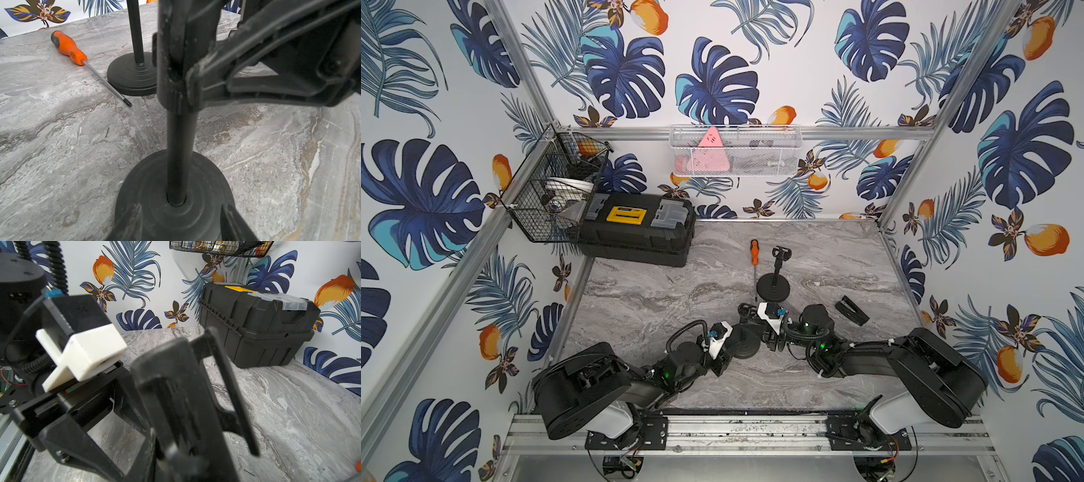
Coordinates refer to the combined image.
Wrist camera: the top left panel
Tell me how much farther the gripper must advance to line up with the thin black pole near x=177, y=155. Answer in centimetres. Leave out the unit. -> 2.3
